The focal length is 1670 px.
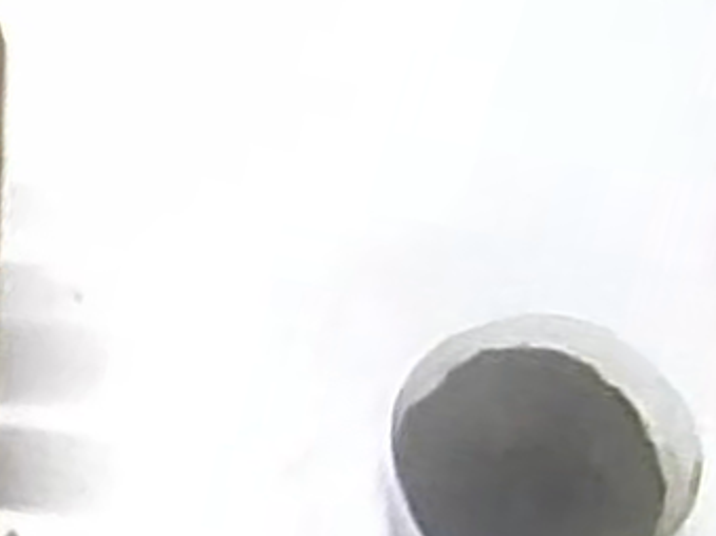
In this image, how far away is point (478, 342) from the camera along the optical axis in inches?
14.61

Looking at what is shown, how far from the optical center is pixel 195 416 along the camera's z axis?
0.390 m

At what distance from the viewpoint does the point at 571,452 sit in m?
0.372

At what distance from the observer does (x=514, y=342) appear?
14.65 inches

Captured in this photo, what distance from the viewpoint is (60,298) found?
15.88 inches

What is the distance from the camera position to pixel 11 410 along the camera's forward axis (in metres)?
0.389

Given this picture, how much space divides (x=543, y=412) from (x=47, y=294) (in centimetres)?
12.3

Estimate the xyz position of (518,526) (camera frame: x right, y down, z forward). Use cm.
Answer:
(3.3, 5.4, 35.7)

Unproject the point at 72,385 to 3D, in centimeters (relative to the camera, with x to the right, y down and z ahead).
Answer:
(-6.7, 2.8, 39.3)

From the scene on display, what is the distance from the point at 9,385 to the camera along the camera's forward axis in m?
0.394

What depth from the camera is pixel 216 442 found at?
38.6 cm

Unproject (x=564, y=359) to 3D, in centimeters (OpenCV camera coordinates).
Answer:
(4.6, 2.0, 37.9)

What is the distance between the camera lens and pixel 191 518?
37.7 centimetres

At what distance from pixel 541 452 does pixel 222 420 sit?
75 mm
